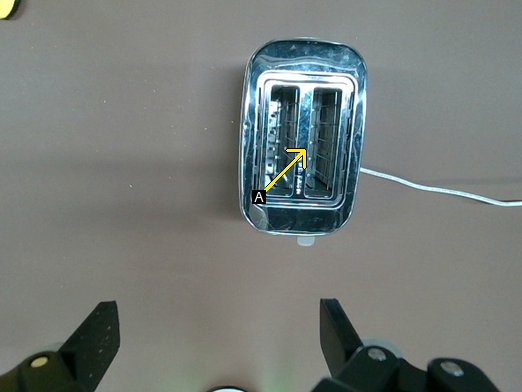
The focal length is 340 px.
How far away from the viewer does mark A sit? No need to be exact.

Approximately 17 inches

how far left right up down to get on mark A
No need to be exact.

4 inches right / 3 inches up

